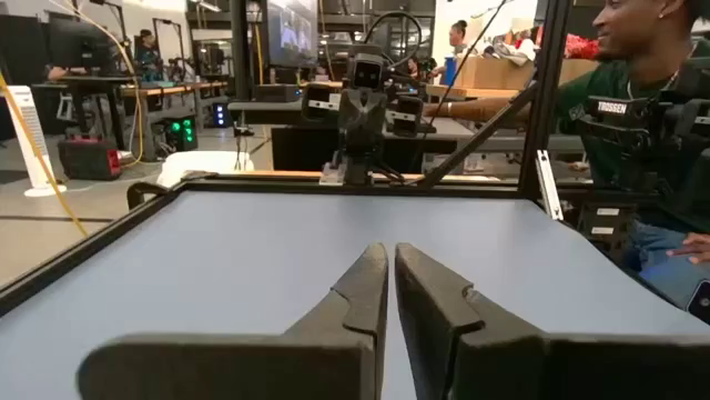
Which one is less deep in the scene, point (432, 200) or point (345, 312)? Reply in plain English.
Point (345, 312), it seems.
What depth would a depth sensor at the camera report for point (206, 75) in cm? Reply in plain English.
I'd estimate 441 cm.
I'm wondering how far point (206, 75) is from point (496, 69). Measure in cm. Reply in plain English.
Close to 366 cm.
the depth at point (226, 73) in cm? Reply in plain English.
I'd say 452 cm.
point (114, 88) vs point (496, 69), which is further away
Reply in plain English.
Point (114, 88) is the farther one.
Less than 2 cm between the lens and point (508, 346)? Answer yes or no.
No
